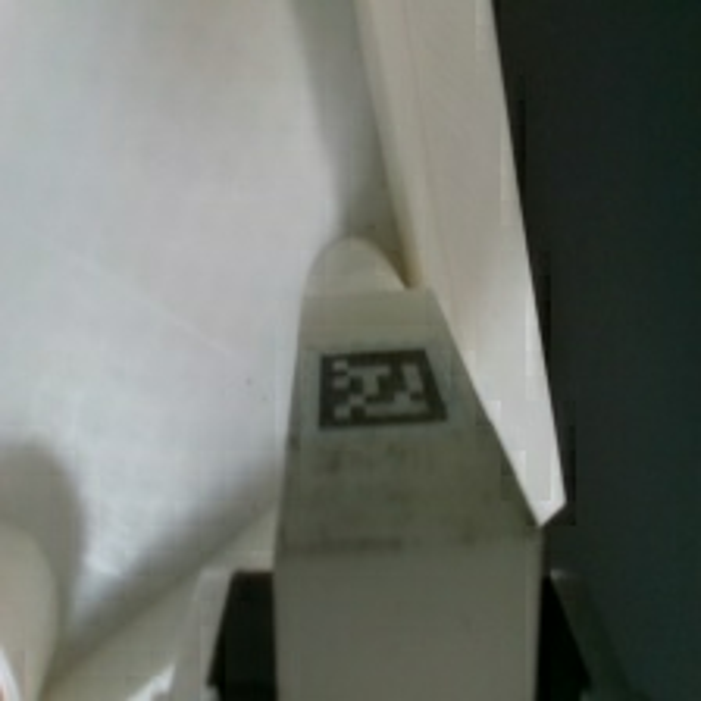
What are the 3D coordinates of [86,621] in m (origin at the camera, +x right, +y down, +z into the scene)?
(-0.082, 0.047, 0.151)

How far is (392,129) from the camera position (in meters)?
0.119

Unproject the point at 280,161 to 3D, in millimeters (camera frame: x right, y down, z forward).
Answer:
(-21, -29, 140)

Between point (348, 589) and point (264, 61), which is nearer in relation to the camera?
point (348, 589)

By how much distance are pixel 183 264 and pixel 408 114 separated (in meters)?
0.068

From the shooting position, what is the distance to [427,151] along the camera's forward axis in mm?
120

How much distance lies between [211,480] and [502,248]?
0.304 ft

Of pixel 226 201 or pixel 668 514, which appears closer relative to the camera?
pixel 226 201

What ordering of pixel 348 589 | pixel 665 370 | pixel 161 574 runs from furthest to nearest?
1. pixel 665 370
2. pixel 161 574
3. pixel 348 589

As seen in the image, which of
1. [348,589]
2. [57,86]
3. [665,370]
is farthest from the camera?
[665,370]

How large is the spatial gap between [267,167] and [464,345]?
0.061 m

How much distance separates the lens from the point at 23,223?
0.132 meters

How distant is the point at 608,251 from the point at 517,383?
5.5cm

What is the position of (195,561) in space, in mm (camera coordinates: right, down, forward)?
(-50, 38, 154)

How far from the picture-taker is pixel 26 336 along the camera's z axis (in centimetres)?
13.7

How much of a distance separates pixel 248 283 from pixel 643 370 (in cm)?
13.5

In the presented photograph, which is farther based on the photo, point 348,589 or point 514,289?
point 514,289

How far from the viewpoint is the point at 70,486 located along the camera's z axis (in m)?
0.145

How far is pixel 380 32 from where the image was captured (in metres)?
0.114

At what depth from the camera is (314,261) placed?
146 mm

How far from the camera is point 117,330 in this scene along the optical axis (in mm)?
140

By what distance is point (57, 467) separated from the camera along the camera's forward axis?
143mm
